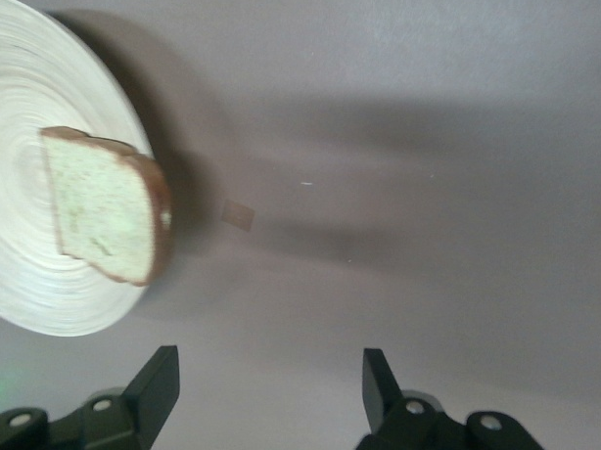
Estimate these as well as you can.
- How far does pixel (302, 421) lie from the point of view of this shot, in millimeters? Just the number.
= 419
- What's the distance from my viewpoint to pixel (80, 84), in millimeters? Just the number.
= 315
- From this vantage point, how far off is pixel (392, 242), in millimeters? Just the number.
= 314
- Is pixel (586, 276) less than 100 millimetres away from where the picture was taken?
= No.
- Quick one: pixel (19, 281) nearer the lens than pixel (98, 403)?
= No.
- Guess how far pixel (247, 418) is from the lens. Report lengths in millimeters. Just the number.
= 442
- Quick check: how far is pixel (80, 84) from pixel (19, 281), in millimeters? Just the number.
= 234
